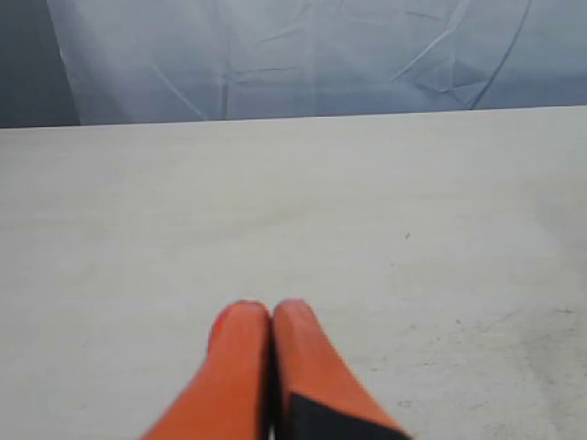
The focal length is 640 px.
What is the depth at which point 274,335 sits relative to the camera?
10.2 cm

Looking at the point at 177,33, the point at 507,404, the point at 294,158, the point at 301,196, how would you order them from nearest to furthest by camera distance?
1. the point at 507,404
2. the point at 301,196
3. the point at 294,158
4. the point at 177,33

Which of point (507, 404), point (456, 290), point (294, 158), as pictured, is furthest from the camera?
point (294, 158)

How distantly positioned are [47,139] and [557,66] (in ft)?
1.826

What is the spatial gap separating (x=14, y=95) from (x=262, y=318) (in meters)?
0.739

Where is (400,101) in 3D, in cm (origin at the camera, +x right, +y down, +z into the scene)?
(12.3, -13.6, 73.4)

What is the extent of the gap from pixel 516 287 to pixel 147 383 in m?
0.243

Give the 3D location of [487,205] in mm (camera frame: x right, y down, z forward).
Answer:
(154, -12, 518)

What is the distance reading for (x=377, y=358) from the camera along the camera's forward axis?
1.257ft

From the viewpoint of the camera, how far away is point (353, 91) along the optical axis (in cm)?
72.8

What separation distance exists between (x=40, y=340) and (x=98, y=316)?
0.038 m

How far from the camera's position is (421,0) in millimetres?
671

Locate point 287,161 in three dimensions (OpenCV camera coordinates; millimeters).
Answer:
(-5, -55, 596)

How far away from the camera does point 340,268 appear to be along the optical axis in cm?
45.6

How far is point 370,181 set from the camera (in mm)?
556

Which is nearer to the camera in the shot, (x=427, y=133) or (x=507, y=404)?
(x=507, y=404)

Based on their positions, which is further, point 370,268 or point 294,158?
point 294,158

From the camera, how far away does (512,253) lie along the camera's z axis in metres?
0.463

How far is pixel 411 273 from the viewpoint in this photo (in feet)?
1.472

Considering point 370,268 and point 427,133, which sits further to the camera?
point 427,133

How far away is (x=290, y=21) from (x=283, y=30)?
12 millimetres

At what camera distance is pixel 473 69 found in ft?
2.334

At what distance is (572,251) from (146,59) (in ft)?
1.594
